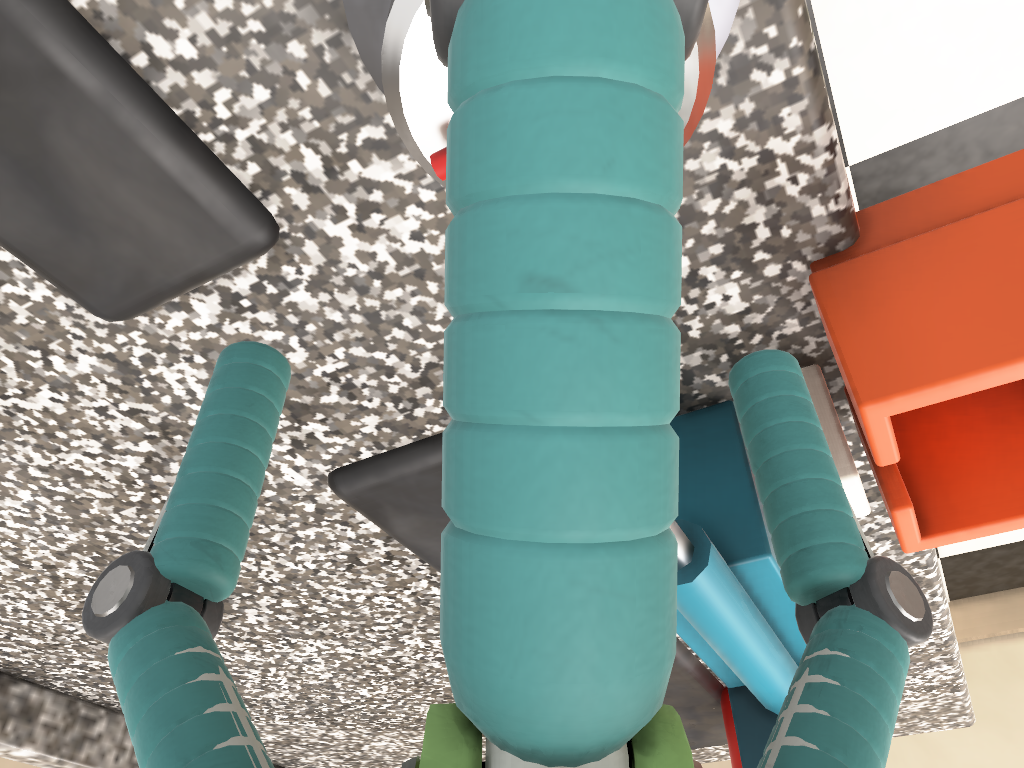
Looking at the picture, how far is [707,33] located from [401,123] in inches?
2.52

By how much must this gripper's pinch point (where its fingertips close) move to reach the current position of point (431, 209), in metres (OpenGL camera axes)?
(-0.028, 0.036, -0.127)

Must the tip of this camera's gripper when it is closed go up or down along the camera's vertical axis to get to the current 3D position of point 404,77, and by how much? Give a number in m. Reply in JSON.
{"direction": "up", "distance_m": 0.038}

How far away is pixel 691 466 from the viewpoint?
12.72 inches

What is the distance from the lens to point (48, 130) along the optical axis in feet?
0.728

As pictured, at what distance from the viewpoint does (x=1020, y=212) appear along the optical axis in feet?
0.797

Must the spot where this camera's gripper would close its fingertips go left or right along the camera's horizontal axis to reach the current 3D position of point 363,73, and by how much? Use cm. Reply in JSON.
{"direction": "left", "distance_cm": 4.4}

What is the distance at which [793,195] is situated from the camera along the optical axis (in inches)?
9.96

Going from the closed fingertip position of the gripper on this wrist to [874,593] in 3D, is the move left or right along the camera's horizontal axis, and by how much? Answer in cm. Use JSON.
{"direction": "right", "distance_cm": 5.4}

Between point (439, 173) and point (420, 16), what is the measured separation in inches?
1.15

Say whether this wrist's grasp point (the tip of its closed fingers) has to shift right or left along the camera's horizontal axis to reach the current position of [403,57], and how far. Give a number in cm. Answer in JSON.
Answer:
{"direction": "left", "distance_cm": 2.2}

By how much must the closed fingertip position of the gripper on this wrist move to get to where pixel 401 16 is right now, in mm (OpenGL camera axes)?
(-22, 46, -15)

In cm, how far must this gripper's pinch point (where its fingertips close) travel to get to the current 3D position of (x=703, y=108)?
6.1

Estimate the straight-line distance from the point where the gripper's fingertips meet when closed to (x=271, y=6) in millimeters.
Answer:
128

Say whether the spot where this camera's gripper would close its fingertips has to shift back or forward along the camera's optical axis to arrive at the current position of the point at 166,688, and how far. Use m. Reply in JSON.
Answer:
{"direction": "back", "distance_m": 0.030}

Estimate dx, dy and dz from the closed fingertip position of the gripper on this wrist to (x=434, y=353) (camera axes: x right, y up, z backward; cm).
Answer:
(-3.3, -1.1, -18.2)

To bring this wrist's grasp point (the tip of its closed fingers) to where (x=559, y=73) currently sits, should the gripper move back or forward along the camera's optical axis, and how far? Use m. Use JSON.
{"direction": "back", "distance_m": 0.090}

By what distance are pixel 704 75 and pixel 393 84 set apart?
0.205ft

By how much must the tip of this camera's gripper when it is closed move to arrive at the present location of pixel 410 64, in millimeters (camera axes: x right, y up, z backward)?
(-21, 40, -20)

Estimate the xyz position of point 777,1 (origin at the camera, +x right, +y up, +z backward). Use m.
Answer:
(0.072, 0.103, -0.205)
